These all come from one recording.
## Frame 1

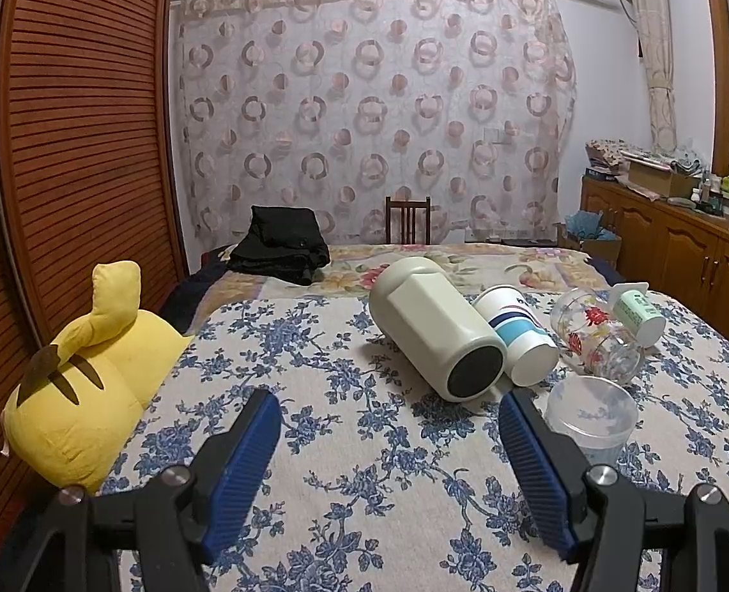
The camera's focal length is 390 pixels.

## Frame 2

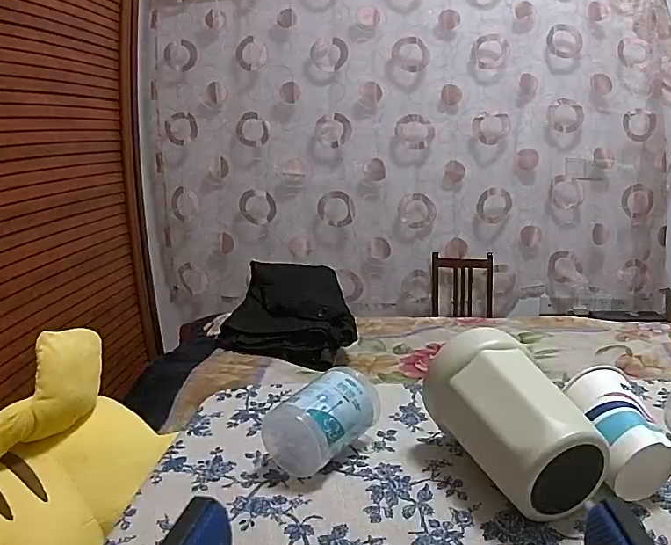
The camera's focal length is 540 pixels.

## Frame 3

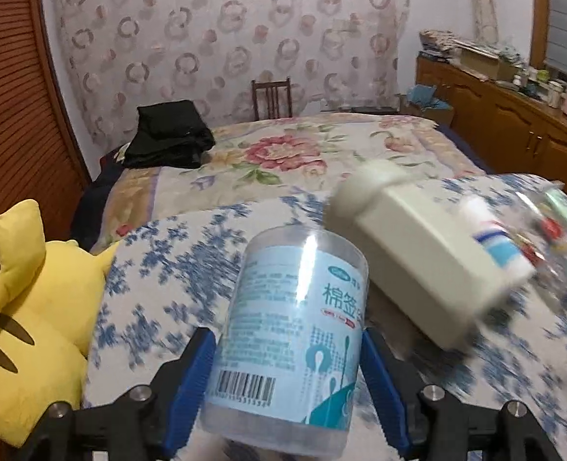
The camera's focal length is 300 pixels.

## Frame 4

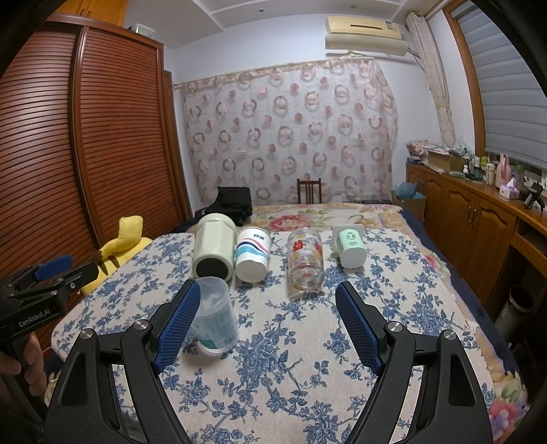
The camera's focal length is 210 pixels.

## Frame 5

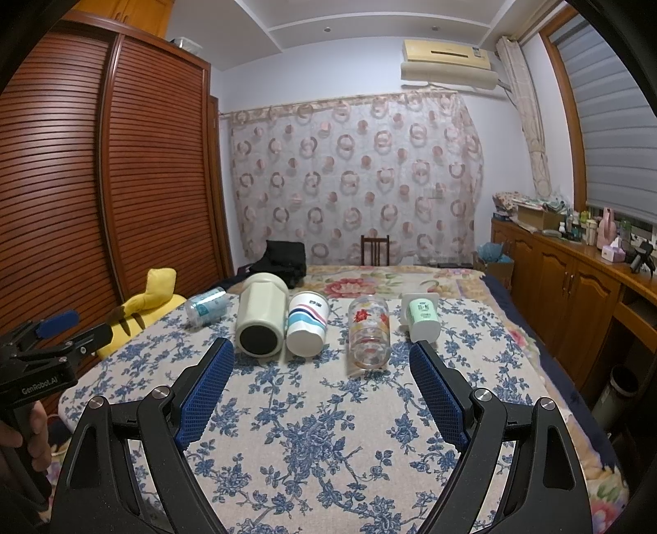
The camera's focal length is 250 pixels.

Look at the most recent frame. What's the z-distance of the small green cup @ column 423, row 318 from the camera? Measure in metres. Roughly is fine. 0.33
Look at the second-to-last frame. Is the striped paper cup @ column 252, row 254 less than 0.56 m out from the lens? yes
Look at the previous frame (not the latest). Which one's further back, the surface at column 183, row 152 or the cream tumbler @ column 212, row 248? surface at column 183, row 152
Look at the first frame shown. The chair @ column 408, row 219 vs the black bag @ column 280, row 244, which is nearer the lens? black bag
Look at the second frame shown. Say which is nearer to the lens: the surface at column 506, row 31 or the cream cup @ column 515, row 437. cream cup @ column 515, row 437
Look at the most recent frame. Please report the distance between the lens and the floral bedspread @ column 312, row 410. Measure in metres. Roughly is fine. 0.25
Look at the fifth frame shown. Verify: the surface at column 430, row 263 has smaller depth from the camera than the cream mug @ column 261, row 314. no
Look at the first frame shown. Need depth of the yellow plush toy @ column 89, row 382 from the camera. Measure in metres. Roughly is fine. 0.50
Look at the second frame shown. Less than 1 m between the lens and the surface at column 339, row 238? no
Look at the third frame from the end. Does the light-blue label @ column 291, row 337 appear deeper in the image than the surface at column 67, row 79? no
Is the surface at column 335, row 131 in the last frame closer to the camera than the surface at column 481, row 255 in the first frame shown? no
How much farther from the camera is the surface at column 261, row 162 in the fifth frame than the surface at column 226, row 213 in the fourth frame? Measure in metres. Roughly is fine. 0.79
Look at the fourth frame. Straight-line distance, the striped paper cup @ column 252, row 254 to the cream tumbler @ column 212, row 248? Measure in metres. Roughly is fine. 0.07
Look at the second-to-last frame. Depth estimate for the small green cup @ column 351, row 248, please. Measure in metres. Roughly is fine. 0.33
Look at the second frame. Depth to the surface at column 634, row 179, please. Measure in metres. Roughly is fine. 1.98
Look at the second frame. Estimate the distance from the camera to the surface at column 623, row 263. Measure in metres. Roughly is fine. 2.05
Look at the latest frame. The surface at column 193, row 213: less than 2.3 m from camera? yes
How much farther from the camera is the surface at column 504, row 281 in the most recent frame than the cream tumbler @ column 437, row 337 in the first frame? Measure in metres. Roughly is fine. 1.22
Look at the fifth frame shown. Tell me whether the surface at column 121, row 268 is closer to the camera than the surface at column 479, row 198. yes
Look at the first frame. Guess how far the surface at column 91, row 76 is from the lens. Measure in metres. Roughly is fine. 0.68
